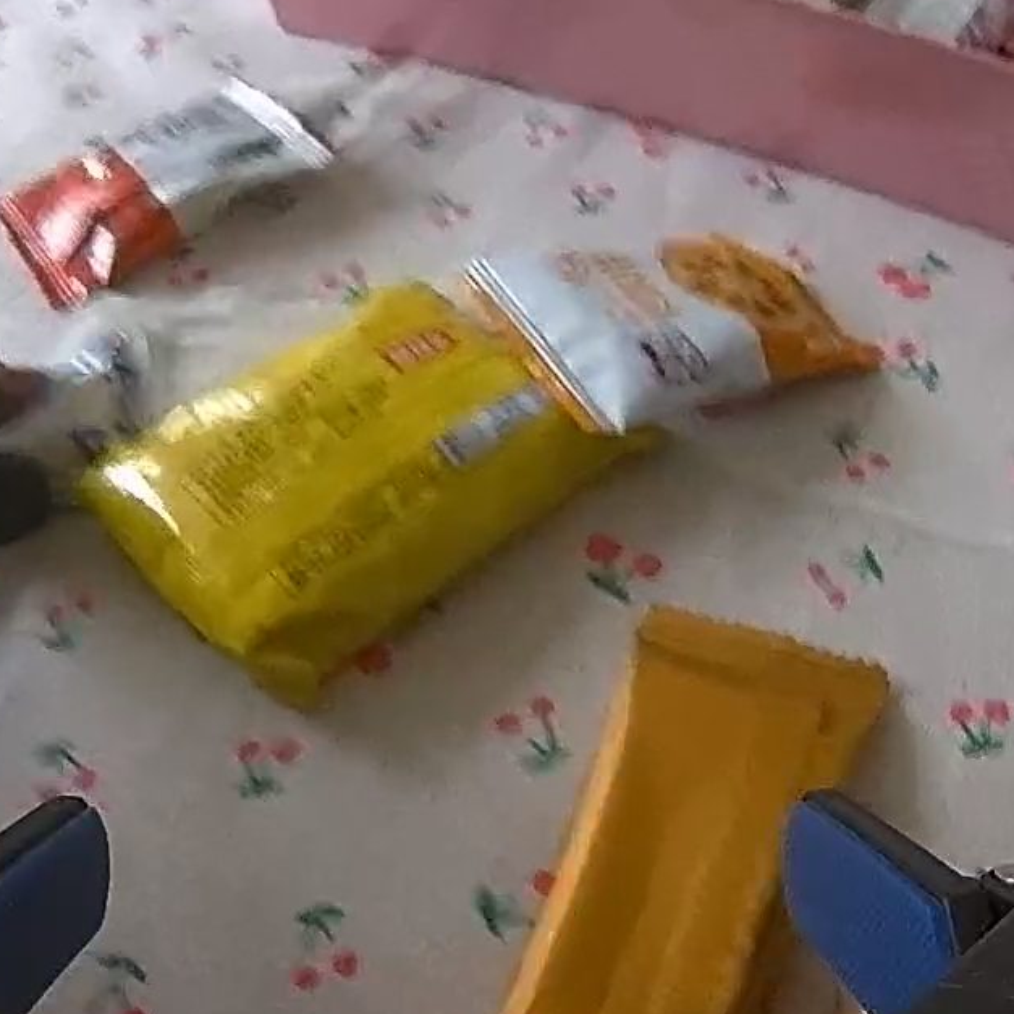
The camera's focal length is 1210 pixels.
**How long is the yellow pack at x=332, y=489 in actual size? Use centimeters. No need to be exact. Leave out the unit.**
8

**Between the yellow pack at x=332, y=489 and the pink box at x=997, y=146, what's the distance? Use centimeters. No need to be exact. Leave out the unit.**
17

